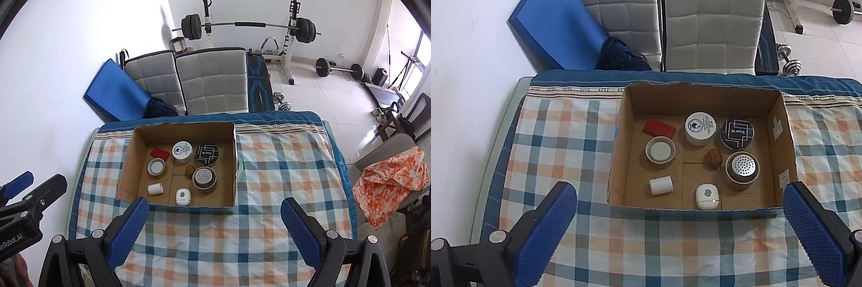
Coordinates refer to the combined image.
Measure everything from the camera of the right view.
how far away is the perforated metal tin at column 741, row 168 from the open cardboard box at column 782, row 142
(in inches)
4.2 in.
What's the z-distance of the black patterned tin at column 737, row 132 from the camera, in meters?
0.542 m.
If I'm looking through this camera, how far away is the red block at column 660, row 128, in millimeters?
572 mm.
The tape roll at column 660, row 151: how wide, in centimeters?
6.4 cm.
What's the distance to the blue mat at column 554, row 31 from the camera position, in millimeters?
773 mm.
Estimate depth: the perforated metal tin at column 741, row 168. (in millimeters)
467 mm.
